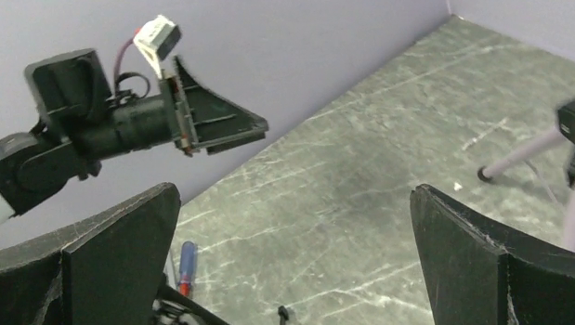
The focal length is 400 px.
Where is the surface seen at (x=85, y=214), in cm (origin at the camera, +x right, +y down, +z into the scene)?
(-37.2, 9.6, 76.9)

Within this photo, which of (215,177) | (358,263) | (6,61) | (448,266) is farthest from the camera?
(215,177)

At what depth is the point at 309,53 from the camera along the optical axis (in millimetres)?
747

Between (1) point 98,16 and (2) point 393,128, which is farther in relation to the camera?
(2) point 393,128

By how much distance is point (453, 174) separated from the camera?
557 millimetres

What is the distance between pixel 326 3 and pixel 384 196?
36.2cm

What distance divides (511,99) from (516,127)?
5.9cm

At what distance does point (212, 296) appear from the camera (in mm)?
625

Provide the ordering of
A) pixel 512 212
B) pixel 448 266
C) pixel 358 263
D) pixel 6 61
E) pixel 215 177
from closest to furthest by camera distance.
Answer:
pixel 448 266
pixel 512 212
pixel 358 263
pixel 6 61
pixel 215 177

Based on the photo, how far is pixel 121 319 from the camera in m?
0.11

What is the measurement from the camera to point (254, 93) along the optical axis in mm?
751

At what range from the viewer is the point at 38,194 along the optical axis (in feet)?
1.35

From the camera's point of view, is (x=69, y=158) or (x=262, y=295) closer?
(x=69, y=158)

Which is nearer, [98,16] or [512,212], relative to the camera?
[512,212]

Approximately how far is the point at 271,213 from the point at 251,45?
0.953 ft

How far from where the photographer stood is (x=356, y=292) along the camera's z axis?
51.8 cm

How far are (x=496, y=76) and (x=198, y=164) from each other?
1.820 ft

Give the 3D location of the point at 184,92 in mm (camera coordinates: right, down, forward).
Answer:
(-105, -72, 414)

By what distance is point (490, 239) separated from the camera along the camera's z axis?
0.288 feet

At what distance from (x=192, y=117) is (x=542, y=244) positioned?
0.38m

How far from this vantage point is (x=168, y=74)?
44.4cm

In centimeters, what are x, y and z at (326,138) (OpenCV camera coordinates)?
(7.1, -4.4, 72.9)

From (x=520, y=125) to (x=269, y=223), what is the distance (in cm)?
40.6
